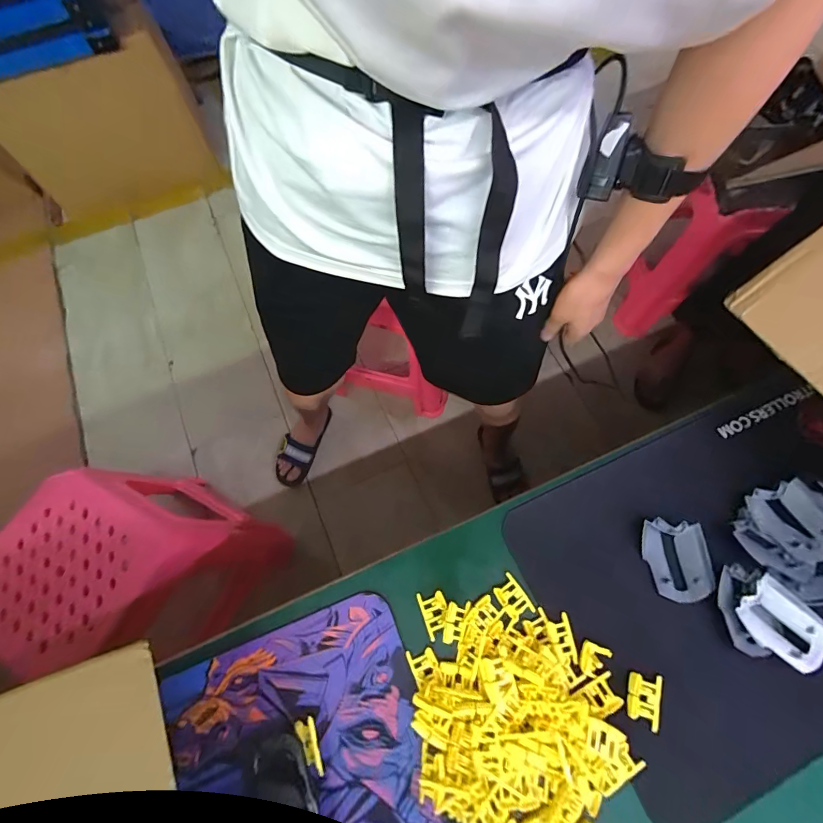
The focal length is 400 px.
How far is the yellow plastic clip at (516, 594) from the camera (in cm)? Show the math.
Endpoints: (505, 572), (532, 613)
Actual size ≈ 5.0 cm
Apparent size = √((532 − 505)² + (613 − 572)²) = 49 px
Depth = focal length × actual size ÷ apparent size = 400 × 5.0 ÷ 49 = 40.8 cm
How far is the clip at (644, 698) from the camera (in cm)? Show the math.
Endpoints: (657, 674), (652, 732)
Actual size ≈ 5.4 cm
Apparent size = √((657 − 652)² + (732 − 674)²) = 58 px
Depth = focal length × actual size ÷ apparent size = 400 × 5.4 ÷ 58 = 37.2 cm
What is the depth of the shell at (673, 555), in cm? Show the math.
Endpoints: (682, 521), (683, 604)
Actual size ≈ 8.6 cm
Apparent size = √((683 − 682)² + (604 − 521)²) = 83 px
Depth = focal length × actual size ÷ apparent size = 400 × 8.6 ÷ 83 = 41.4 cm
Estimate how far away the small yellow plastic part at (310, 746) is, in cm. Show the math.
Endpoints: (307, 715), (320, 777)
Actual size ≈ 5.6 cm
Apparent size = √((320 − 307)² + (777 − 715)²) = 63 px
Depth = focal length × actual size ÷ apparent size = 400 × 5.6 ÷ 63 = 35.6 cm
